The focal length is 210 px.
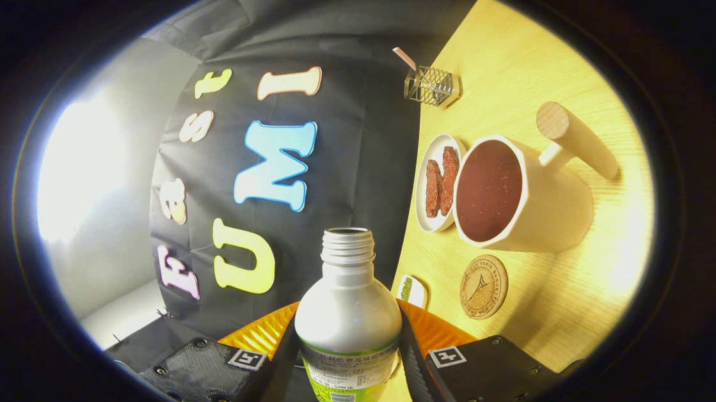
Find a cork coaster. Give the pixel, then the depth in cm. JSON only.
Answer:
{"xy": [484, 286], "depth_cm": 18.9}

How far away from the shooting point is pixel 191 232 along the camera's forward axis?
0.678m

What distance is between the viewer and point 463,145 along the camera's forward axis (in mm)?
318

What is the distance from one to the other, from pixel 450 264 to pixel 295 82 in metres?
0.847

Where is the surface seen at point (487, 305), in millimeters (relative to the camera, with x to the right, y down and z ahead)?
(146, 127, 170)

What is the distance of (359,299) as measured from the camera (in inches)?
3.76

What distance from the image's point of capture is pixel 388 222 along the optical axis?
0.654 meters

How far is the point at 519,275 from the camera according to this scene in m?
0.145

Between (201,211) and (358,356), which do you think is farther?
(201,211)

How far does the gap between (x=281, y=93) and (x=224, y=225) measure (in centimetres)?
61.7

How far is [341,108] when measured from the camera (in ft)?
2.181

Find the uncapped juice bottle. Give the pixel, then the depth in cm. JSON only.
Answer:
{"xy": [348, 320], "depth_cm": 8.7}

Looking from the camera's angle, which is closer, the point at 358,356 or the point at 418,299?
the point at 358,356

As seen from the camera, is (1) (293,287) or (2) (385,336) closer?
(2) (385,336)

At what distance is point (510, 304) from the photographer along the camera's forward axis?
0.141 meters

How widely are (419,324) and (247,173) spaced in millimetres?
739

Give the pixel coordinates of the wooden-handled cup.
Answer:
[519, 195]

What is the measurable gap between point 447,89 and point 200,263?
3.530 feet

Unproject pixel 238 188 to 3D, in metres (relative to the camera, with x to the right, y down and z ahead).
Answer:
(-0.427, -0.059, 0.668)

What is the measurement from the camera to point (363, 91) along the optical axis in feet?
2.180
